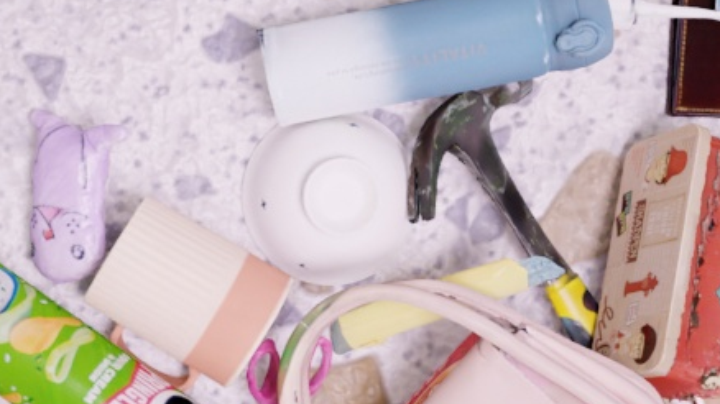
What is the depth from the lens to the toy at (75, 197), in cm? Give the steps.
Edge pixels: (76, 124), (54, 283)
Real size parallel to the image plane ≈ 10.1 cm
Size in pixels = √((76 − 54)² + (283 − 124)²) = 161 px
Focal length ≈ 1510 px
Distance from the camera = focal length × real size / size in pixels = 1510 × 10.1 / 161 = 94.7 cm
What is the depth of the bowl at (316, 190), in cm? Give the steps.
Edge pixels: (326, 119), (326, 286)
Real size parallel to the image plane ≈ 10.8 cm
Size in pixels = 286 − 119 = 167 px
Distance from the camera = focal length × real size / size in pixels = 1510 × 10.8 / 167 = 97.7 cm
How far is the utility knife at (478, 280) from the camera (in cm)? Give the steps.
Edge pixels: (331, 338), (550, 260)
Real size parallel to the image plane ≈ 14.9 cm
Size in pixels = √((550 − 331)² + (338 − 260)²) = 232 px
Distance from the camera = focal length × real size / size in pixels = 1510 × 14.9 / 232 = 97.0 cm
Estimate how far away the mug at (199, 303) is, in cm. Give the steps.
Edge pixels: (110, 247), (264, 339)
Real size parallel to the image plane ≈ 11.3 cm
Size in pixels = √((264 − 110)² + (339 − 247)²) = 179 px
Distance from the camera = focal length × real size / size in pixels = 1510 × 11.3 / 179 = 95.3 cm
